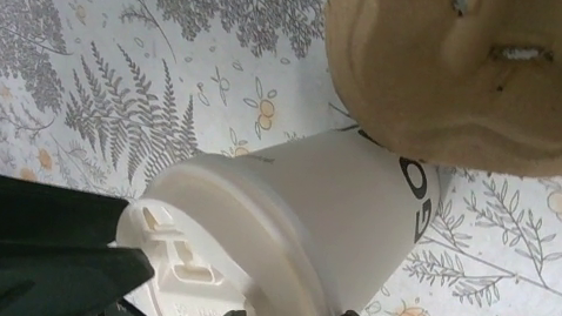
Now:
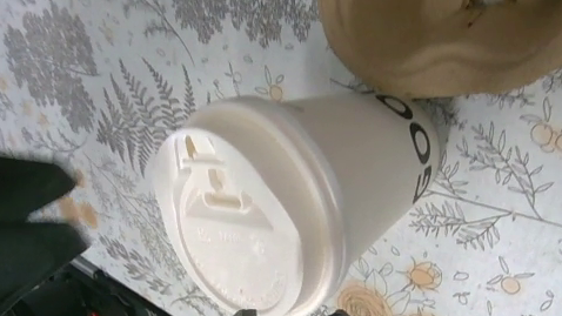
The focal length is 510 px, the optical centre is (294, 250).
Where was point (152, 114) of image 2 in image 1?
[127, 107]
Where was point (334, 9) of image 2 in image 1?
[345, 52]
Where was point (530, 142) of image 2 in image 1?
[546, 208]
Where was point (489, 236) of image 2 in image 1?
[488, 294]
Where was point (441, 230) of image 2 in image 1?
[437, 280]
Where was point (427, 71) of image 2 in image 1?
[447, 140]
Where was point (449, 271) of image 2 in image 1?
out of view
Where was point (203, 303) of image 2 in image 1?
hidden
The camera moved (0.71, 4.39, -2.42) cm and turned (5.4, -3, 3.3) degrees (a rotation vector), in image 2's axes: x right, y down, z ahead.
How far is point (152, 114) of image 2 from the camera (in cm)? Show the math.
Match in image 1: (127, 107)
Lens distortion: small
Corrected for the turn = (127, 107) rotated by (-5.4, 3, -3.3) degrees = (153, 168)
Parallax in y = 168 − 114 = 54 px
Pixels from centre = 168 − 250 = -82 px
Depth = (focal length × move down − pixels from centre × move ahead) ÷ parallax = (510 × 4.39 − (-82) × (-2.42)) ÷ 54 = (2238.9 − 198.44) ÷ 54 = 2040.46 ÷ 54 = 37.8 cm
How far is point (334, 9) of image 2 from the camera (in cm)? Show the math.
Match in image 1: (345, 52)
Lens distortion: small
Corrected for the turn = (345, 52) rotated by (-5.4, 3, -3.3) degrees = (360, 101)
Parallax in y = 101 − 9 = 92 px
Pixels from centre = 101 − 250 = -149 px
Depth = (focal length × move down − pixels from centre × move ahead) ÷ parallax = (510 × 4.39 − (-149) × (-2.42)) ÷ 92 = (2238.9 − 360.58) ÷ 92 = 1878.32 ÷ 92 = 20.4 cm
